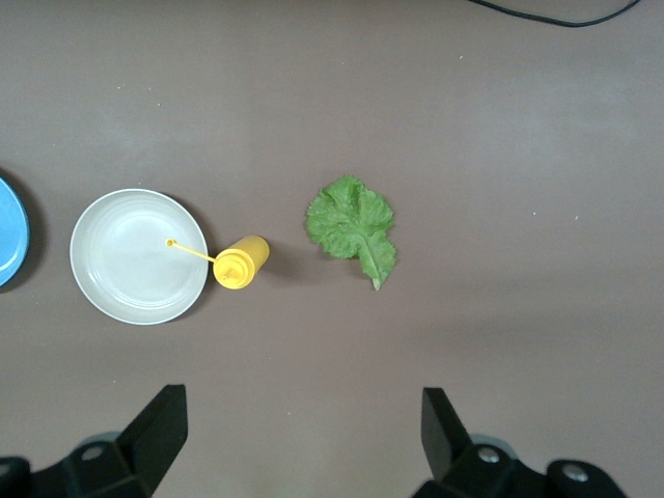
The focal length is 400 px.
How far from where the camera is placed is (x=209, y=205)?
0.58m

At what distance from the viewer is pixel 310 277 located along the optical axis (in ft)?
1.98

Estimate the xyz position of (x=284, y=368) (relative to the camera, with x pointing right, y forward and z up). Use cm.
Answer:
(-7.7, 62.2, -18.3)

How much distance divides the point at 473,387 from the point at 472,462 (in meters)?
0.58

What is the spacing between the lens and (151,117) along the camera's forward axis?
1.856 feet

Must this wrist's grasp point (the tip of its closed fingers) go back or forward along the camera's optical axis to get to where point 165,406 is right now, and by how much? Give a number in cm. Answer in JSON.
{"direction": "back", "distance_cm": 3.2}

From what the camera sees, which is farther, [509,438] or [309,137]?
[509,438]

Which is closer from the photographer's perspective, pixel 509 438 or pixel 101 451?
pixel 101 451

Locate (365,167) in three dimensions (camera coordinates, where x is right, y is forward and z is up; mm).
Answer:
(45, 580, 120)

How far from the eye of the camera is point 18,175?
576 millimetres

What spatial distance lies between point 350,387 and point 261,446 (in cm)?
17.4

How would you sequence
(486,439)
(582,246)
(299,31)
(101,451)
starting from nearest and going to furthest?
(101,451) → (299,31) → (582,246) → (486,439)

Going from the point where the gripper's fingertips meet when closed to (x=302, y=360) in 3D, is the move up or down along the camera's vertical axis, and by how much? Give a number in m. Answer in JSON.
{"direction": "down", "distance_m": 0.110}

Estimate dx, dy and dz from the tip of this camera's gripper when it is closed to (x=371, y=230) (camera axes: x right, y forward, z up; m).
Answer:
(0.064, 0.412, 0.088)

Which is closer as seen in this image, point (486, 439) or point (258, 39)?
point (258, 39)

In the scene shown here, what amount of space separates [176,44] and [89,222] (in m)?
0.28

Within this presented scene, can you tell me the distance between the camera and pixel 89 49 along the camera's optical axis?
1.809ft

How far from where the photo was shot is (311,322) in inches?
24.08

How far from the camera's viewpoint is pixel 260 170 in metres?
0.58

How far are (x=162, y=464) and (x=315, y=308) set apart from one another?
18.96 inches

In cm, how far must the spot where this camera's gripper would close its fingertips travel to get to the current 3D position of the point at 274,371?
48.3

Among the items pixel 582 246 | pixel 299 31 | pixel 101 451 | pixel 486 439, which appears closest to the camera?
pixel 101 451

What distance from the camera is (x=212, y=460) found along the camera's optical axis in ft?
2.11

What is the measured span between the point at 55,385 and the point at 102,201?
30.6 centimetres

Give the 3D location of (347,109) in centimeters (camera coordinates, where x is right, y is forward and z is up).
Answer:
(1.8, 56.7, 20.0)

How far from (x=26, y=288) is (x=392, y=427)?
0.60 metres

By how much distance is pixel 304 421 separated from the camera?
2.083 feet
